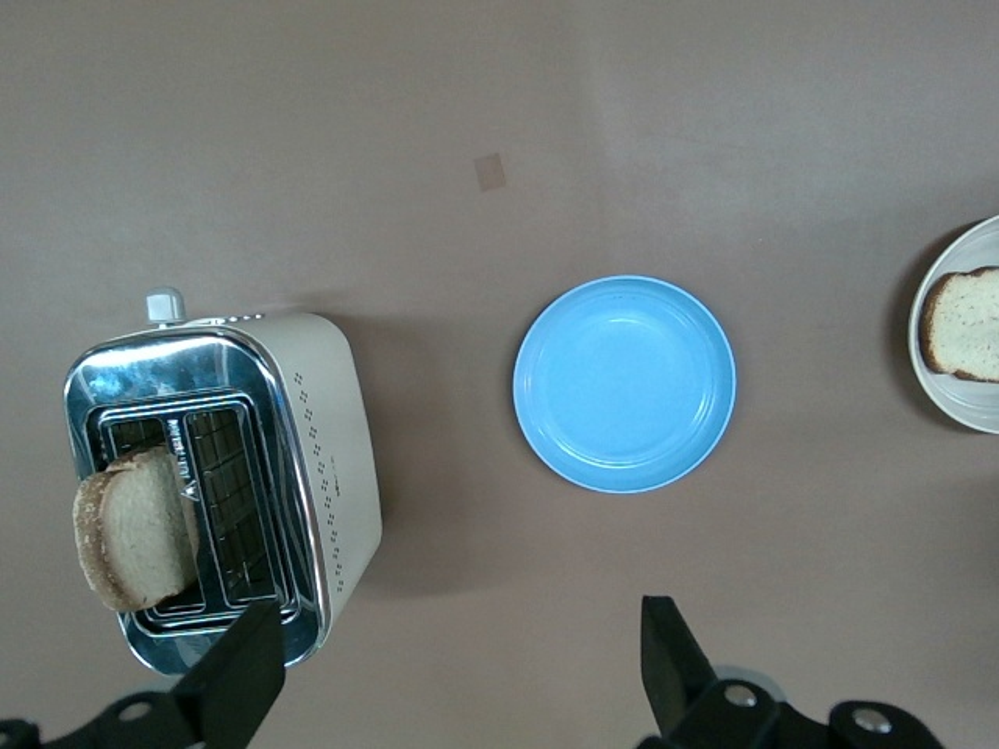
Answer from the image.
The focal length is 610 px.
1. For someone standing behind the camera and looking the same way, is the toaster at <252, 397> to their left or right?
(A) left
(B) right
(A)
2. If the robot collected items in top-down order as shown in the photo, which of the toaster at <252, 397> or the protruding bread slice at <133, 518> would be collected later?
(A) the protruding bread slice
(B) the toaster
(A)
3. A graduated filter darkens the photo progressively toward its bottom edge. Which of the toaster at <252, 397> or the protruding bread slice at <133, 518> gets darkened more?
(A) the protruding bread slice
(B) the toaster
(A)
